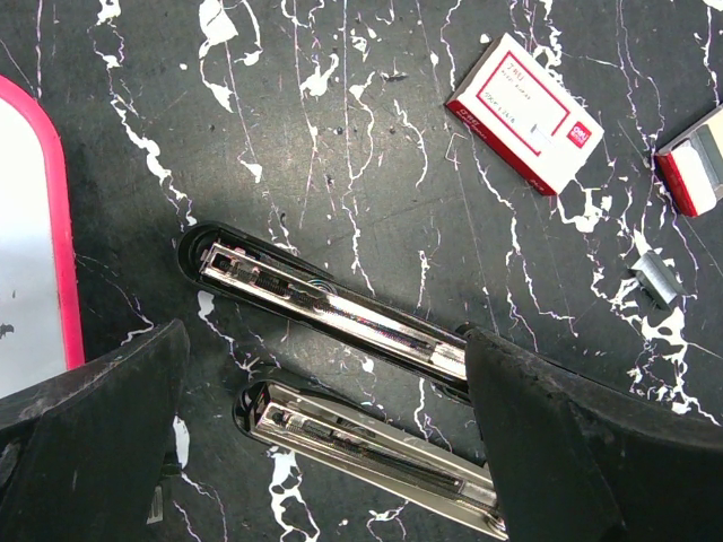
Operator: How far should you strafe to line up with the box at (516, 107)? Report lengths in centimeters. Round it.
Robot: Right: 9 centimeters.
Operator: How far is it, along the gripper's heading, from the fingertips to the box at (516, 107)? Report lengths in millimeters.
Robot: 119 millimeters.
